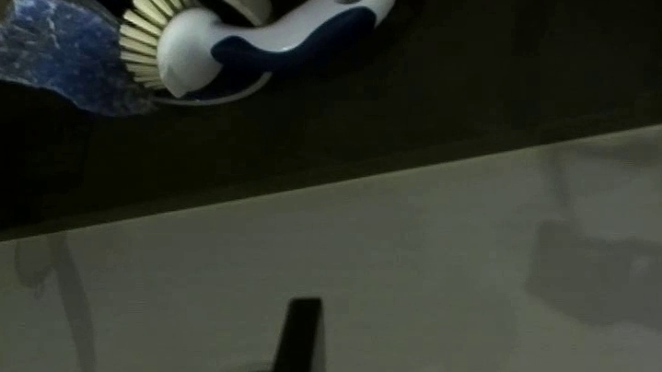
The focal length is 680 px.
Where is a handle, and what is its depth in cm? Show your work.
Position in the image: (343, 12)
Edge pixels: (298, 7), (316, 56)
Size in the image = sqrt((316 - 298)**2 + (56 - 7)**2) = 52 px
Physical size ~ 2.8 cm
Distance from the camera = focal length * physical size / size in the image = 680 * 2.8 / 52 = 36.6 cm
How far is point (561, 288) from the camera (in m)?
0.365
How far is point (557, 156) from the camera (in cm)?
37.9
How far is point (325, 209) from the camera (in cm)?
43.2
